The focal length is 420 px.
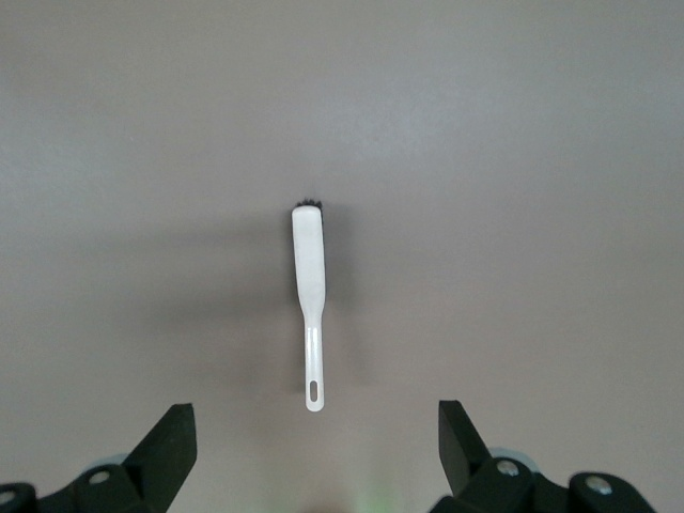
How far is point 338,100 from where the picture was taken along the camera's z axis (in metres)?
0.552

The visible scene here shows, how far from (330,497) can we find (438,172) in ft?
1.820

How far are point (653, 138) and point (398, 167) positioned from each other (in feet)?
1.164

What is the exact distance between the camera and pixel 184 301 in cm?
61.2

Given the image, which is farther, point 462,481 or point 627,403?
point 627,403

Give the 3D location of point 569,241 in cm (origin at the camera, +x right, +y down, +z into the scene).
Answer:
(32.6, -2.5, 59.7)

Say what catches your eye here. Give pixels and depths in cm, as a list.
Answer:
- brush (308, 278): 57.1 cm

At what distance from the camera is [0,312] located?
0.613m

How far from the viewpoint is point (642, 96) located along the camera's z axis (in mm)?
553

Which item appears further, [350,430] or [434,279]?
[350,430]

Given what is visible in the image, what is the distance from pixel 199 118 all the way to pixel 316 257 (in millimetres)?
246

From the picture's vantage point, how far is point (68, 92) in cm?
54.7

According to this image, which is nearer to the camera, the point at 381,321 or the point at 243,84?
the point at 243,84

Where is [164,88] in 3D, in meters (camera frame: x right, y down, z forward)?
(-0.241, -0.227, 0.547)

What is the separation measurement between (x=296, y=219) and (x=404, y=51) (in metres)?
0.262

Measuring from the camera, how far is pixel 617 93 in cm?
55.2

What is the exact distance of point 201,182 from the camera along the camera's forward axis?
57.4 cm

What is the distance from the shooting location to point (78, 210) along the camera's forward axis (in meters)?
0.581
